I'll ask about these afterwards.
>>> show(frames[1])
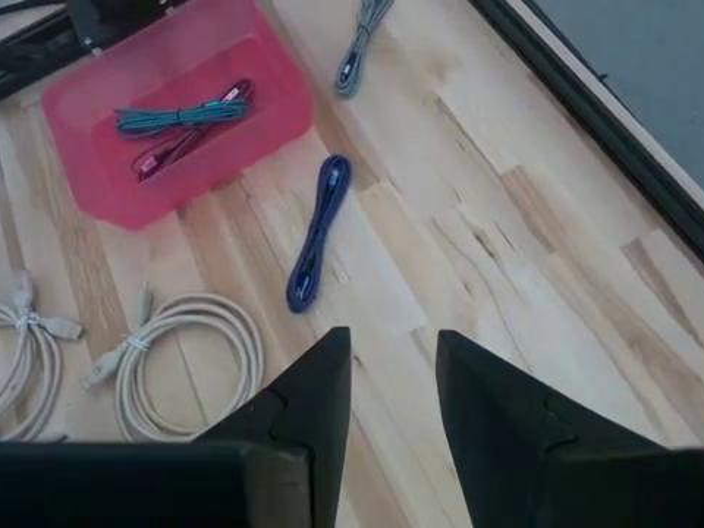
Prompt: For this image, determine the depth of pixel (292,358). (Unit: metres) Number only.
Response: 0.439

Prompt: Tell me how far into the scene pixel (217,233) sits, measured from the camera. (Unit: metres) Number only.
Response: 0.496

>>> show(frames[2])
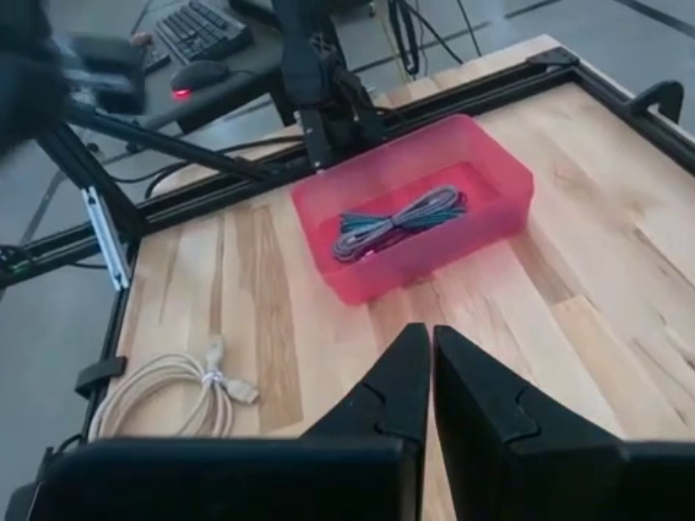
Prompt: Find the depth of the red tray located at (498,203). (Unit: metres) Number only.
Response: 0.493

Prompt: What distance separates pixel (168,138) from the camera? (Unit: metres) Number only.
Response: 0.684

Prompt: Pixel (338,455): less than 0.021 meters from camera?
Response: no

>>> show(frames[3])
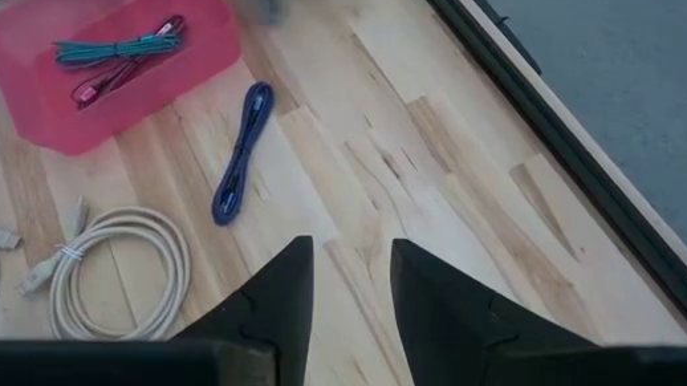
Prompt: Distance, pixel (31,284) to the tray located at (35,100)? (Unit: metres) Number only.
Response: 0.209

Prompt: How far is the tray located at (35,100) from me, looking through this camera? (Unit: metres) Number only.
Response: 0.465

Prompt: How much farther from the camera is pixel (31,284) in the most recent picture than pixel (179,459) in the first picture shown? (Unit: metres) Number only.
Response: 0.382

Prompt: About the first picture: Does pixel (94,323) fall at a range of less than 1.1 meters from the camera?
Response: yes

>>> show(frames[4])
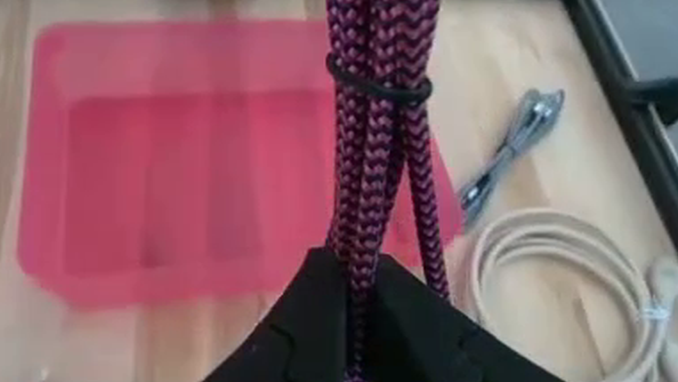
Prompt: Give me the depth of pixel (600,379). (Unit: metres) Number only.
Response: 0.399

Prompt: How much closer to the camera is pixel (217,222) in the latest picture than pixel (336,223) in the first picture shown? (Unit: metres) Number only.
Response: 0.083

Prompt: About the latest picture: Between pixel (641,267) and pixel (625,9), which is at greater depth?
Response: pixel (625,9)

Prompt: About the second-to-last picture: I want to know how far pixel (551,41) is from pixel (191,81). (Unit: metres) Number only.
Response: 1.423

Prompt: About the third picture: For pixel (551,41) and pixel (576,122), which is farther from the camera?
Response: pixel (551,41)

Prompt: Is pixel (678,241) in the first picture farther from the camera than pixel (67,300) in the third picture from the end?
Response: no

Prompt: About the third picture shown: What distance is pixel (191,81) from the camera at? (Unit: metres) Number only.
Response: 0.491

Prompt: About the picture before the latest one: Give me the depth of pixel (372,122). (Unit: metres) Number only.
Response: 0.473

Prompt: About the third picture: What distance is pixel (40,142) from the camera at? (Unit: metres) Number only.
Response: 0.430

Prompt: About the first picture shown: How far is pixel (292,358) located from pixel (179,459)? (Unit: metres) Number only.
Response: 0.413

